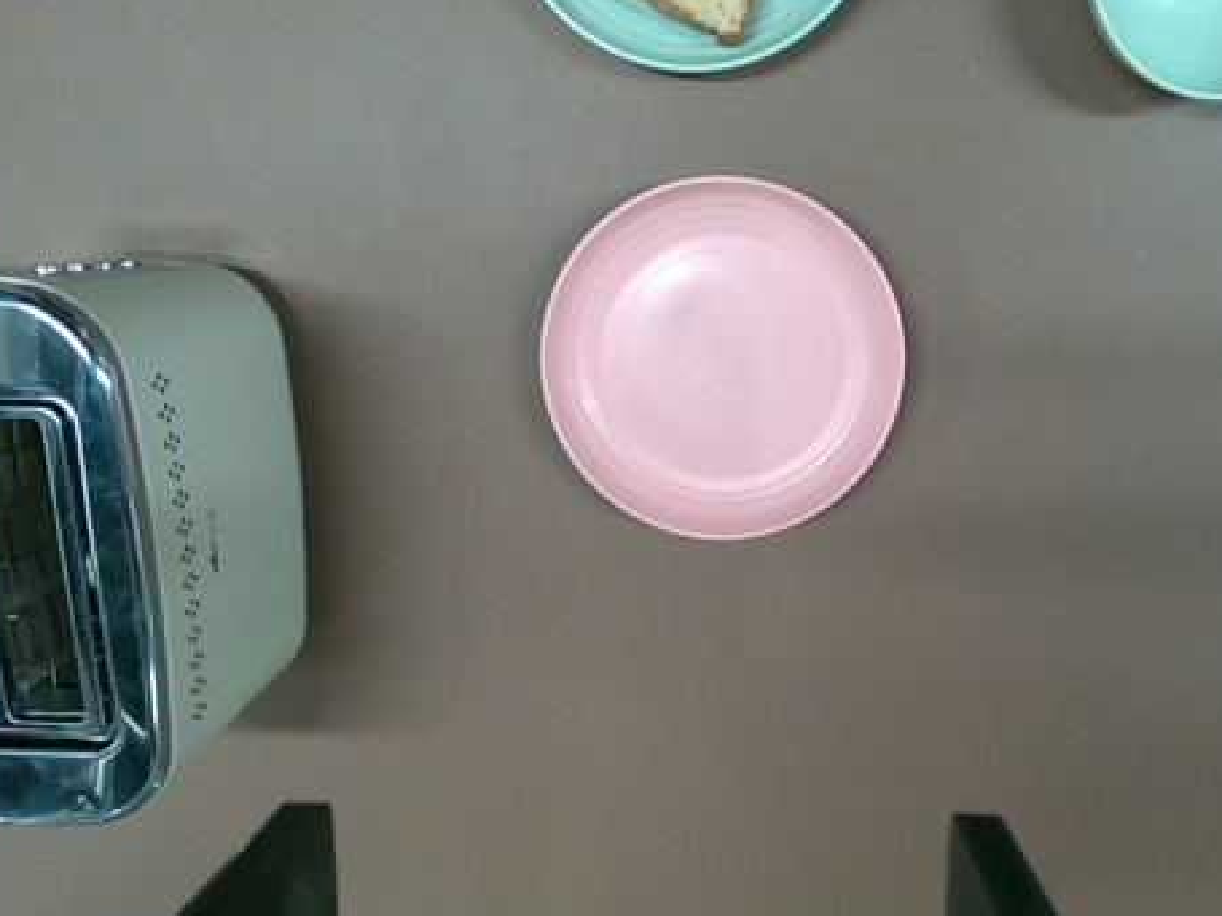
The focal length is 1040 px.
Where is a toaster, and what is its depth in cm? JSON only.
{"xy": [95, 412], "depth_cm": 42.7}
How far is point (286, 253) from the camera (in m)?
0.581
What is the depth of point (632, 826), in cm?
65.6
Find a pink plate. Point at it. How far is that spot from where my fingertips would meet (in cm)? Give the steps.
Where the fingertips would meet: at (644, 870), depth ≈ 16.4 cm
Pink plate: at (721, 342), depth ≈ 58.3 cm
Forward = object depth - fingertip depth = 58.3 - 16.4 = 41.9 cm
Right of the fingertips ≈ 1.7 cm
Down from the fingertips ≈ -13.7 cm
Total distance = √(forward² + right² + down²) = √(41.9² + 1.7² + (-13.7)²) = 44.1 cm
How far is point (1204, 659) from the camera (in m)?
0.615
